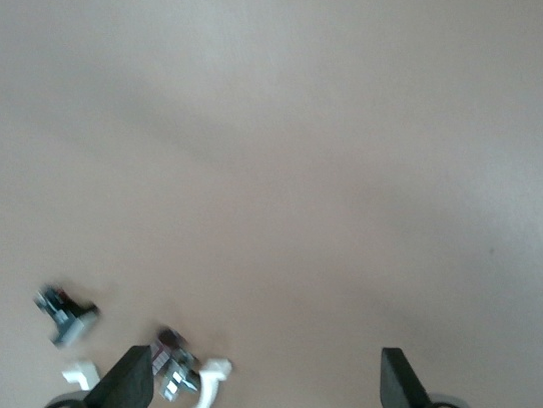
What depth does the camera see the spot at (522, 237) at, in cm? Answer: 35.7 cm
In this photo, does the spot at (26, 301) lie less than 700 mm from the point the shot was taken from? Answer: yes
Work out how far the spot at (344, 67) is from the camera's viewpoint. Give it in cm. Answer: 35.3 cm
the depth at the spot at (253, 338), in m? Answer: 0.427 m
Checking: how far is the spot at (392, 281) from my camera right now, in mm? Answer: 387 mm
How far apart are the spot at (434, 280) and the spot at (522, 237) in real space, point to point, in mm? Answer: 92 mm
